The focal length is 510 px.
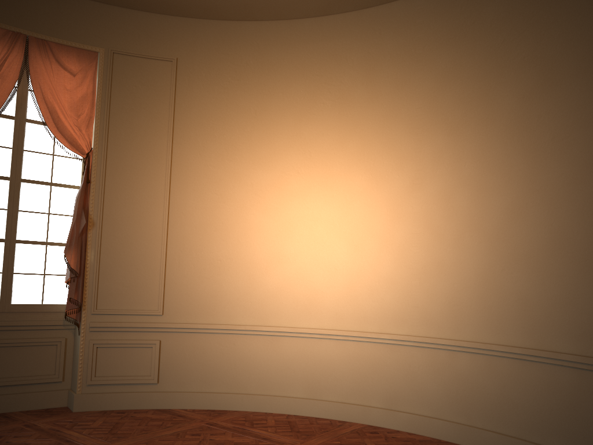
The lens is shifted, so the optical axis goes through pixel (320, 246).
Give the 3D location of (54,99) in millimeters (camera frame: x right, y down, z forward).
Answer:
(-2693, -1489, 5210)

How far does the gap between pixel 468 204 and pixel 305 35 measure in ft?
8.74

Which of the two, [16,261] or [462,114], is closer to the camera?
[462,114]

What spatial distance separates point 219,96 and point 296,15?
1.22 metres

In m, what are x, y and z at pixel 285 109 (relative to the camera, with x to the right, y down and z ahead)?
(-0.38, -1.50, 5.62)

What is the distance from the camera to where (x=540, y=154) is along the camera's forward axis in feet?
13.5

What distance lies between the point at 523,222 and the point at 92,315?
13.9ft

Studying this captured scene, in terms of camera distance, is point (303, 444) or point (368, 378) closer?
point (303, 444)

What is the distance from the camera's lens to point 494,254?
437 cm

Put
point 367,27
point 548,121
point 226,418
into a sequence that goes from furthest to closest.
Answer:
point 367,27, point 226,418, point 548,121

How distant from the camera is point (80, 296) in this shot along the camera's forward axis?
16.9 feet

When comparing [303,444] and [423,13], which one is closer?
[303,444]

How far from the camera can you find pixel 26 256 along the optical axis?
5199 millimetres

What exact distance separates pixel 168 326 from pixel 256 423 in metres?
1.39

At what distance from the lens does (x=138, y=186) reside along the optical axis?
18.0 ft

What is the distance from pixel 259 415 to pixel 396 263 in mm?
2073

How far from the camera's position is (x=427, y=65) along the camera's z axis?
16.4 feet

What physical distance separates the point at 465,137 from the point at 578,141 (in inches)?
41.6

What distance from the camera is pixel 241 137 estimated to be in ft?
18.5

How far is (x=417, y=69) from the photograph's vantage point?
16.6 feet

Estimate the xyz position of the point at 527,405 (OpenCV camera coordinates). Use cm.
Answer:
(163, 125, 404)

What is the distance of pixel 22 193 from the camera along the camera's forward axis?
205 inches

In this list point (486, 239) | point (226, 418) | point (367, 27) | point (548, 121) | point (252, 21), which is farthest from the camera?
point (252, 21)
